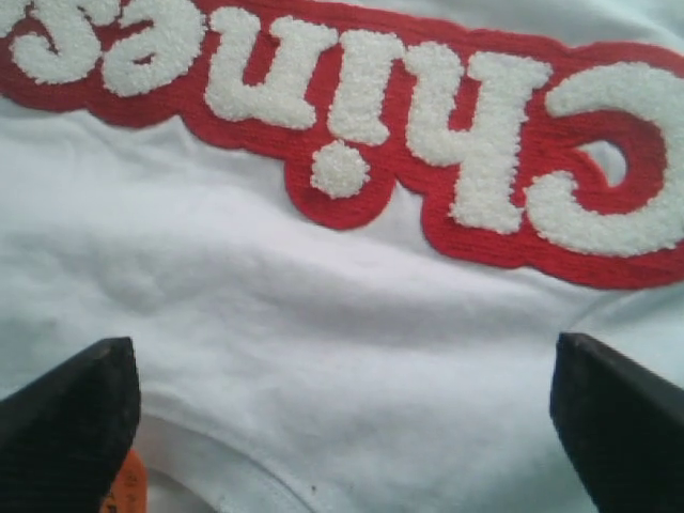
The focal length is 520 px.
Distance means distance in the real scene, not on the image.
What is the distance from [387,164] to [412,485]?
0.336 ft

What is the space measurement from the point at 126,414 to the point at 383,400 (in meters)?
0.074

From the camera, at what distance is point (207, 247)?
170mm

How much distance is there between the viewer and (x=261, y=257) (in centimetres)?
17.1

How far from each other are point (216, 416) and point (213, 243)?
0.174ft

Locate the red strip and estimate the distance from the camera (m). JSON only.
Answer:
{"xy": [376, 176], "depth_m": 0.185}

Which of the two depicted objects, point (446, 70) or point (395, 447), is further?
point (446, 70)

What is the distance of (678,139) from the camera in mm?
178

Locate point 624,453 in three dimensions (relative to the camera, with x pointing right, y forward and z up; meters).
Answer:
(0.050, 0.093, -0.039)

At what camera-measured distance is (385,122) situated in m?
0.191

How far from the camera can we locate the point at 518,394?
159mm

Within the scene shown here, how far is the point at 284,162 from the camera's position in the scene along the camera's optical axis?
0.614 feet

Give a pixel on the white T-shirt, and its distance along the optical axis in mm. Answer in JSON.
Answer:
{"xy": [320, 310], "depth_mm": 167}

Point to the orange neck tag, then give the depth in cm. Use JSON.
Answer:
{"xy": [127, 485], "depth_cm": 14.5}

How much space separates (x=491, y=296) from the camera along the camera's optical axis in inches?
6.71

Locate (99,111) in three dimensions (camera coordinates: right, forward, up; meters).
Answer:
(-0.088, 0.195, 0.045)

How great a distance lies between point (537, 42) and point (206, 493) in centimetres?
18.8

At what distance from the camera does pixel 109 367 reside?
10.5cm
